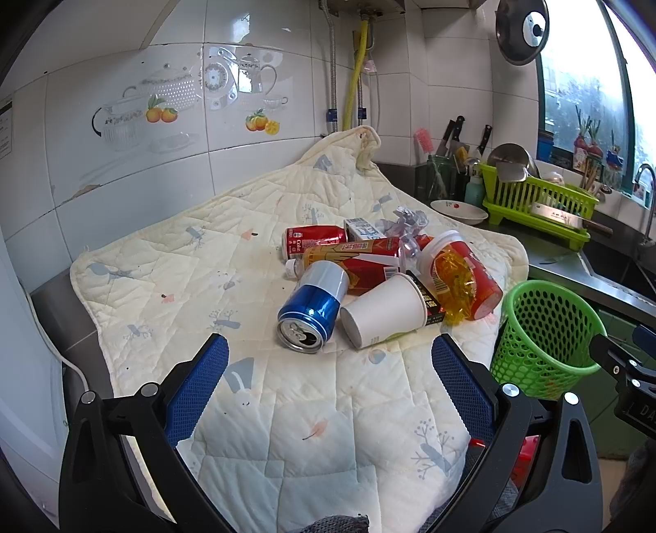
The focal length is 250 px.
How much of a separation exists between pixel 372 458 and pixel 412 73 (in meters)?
1.02

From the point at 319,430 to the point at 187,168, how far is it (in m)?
0.48

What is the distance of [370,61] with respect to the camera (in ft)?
2.19

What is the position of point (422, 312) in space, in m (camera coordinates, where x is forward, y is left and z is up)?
(0.274, -0.107, -0.055)

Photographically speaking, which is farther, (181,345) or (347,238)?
(347,238)

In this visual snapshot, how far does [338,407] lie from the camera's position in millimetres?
219

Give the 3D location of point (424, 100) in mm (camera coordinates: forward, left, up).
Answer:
(810, -383, 663)

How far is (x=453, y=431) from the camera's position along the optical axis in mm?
181

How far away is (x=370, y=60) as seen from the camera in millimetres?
666

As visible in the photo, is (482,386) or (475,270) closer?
(482,386)

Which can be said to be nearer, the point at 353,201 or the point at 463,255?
the point at 463,255

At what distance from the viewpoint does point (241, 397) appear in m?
0.22

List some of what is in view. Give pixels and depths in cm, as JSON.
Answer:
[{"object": "red tub", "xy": [484, 283], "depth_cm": 29.1}, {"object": "red bottle", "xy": [353, 258], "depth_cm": 33.8}, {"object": "quilted cloth", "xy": [287, 410], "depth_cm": 21.4}, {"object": "white paper cup", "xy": [386, 312], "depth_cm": 26.9}, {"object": "blue can", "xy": [314, 306], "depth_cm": 26.7}, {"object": "red cola can", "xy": [314, 238], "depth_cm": 43.2}]

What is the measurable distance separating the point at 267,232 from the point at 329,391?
36.0 cm

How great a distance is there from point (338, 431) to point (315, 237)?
311mm

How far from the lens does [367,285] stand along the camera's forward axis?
346 millimetres

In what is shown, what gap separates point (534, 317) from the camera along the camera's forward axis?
1.494ft

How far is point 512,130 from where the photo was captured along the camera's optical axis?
0.69 m
